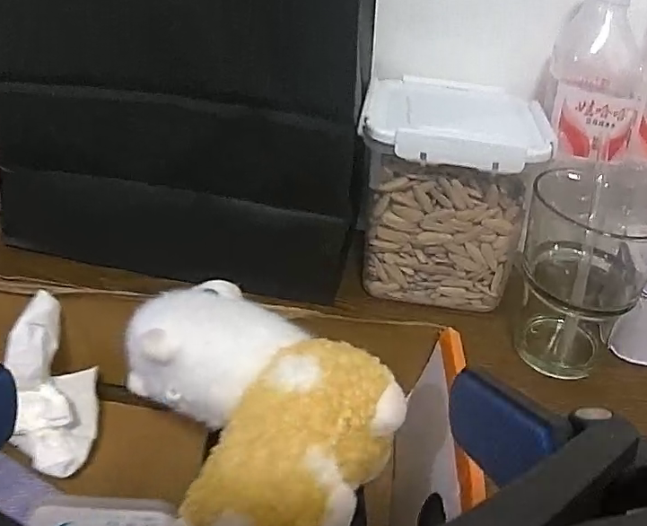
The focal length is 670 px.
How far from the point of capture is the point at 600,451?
0.083m

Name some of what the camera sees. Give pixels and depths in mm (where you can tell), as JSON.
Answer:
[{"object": "lidded clear seed container", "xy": [445, 197]}, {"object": "brown wooden desk", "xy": [637, 399], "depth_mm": 382}, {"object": "clear glass cup", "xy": [589, 273]}, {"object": "white-and-yellow plush toy animal", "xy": [280, 416], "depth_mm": 235}]

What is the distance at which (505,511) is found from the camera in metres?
0.071

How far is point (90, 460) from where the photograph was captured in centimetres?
30.9

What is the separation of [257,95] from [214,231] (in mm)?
98

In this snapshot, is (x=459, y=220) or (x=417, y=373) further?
(x=459, y=220)

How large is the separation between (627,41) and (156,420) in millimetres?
376

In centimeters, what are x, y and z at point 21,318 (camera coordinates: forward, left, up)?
(30.6, 14.7, -2.9)

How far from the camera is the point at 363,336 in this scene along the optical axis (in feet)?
1.055

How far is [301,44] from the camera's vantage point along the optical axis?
0.364 m

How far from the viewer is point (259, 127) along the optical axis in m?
0.397

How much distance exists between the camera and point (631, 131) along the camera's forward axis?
41.5 centimetres

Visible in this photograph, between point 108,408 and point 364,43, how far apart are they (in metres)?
0.255

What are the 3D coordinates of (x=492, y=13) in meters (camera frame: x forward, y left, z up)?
(0.446, -0.125, 0.175)

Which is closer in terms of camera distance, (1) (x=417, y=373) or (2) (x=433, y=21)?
(1) (x=417, y=373)

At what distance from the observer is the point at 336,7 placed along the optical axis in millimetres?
347

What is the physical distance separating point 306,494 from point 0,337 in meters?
0.217

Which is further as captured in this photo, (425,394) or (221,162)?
(221,162)
